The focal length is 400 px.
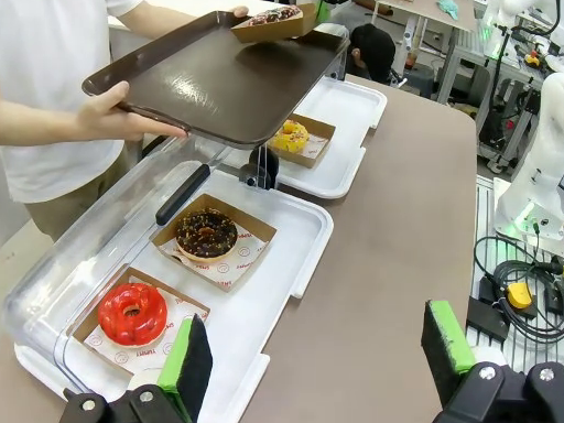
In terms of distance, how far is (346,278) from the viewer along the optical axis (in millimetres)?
596

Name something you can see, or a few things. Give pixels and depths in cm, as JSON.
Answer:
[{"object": "tray", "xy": [214, 86], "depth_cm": 52.5}]

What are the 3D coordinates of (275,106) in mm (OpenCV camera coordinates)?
(-8, -133, 494)

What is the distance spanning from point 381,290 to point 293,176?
0.858ft

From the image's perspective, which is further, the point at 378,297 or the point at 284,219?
the point at 284,219

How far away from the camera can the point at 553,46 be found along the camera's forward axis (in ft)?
5.943

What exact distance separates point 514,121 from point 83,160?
255.3cm

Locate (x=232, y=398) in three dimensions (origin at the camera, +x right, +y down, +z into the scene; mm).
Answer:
(-57, 218, 430)

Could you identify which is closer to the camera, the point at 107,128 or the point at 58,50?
the point at 107,128

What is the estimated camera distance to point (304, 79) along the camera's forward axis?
0.553m

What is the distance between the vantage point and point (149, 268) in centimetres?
55.5

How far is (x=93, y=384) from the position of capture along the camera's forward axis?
0.410 metres

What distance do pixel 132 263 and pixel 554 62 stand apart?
92.22 inches

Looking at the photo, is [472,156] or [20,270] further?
[20,270]

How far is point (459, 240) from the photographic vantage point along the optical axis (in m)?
0.677

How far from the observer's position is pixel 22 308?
0.320 metres

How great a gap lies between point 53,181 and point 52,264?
416mm

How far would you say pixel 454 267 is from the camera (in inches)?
24.89
